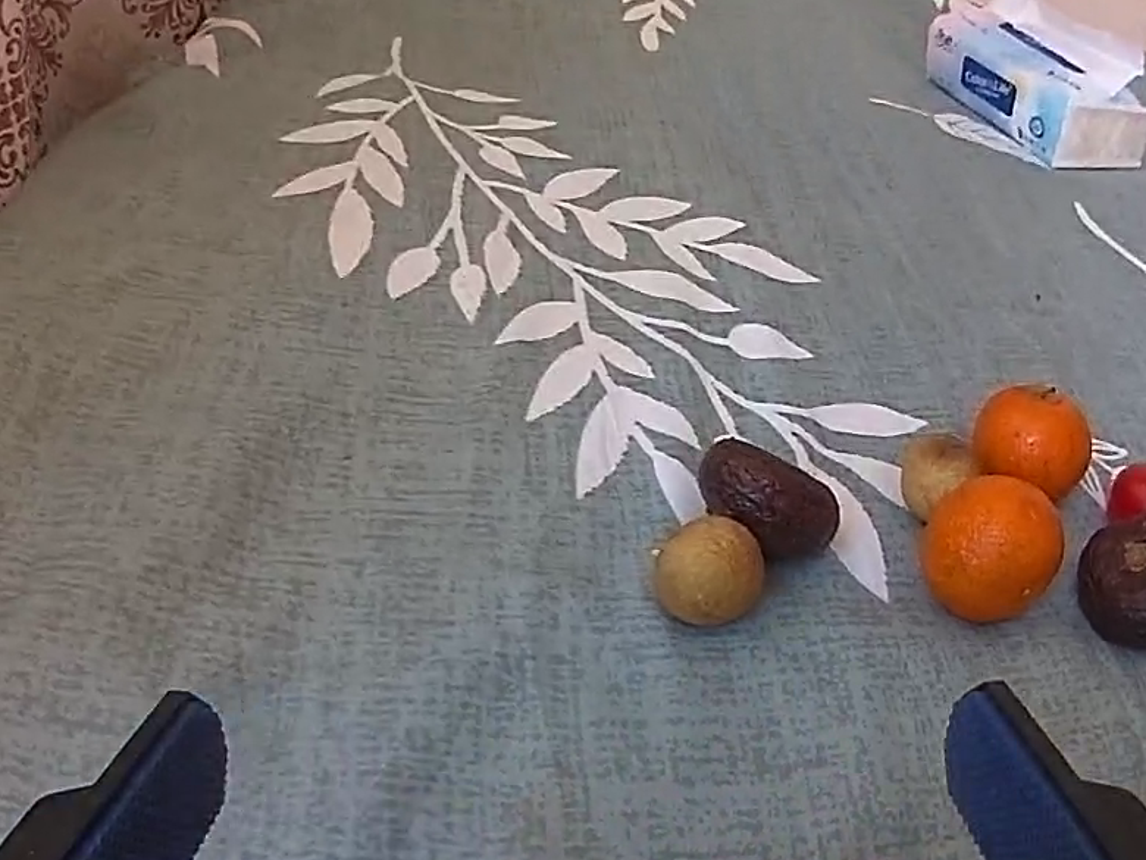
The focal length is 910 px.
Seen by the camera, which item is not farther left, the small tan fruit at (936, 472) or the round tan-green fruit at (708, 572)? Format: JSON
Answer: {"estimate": "the small tan fruit"}
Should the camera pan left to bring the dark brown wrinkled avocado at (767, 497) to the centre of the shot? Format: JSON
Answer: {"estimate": "no"}
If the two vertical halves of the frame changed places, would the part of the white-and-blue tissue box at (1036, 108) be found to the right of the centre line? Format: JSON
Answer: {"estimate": "no"}
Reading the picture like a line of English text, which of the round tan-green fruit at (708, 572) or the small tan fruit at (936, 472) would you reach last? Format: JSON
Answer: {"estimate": "the small tan fruit"}
